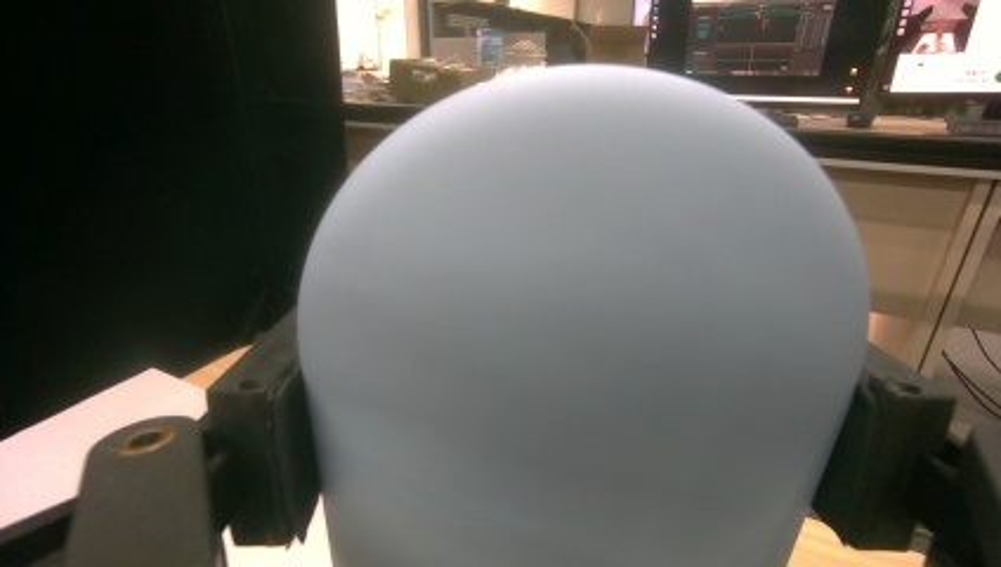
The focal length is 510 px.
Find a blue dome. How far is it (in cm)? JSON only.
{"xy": [584, 294], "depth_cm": 6.0}
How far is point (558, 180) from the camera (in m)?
0.060
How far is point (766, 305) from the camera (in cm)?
6.0
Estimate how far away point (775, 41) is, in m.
1.438
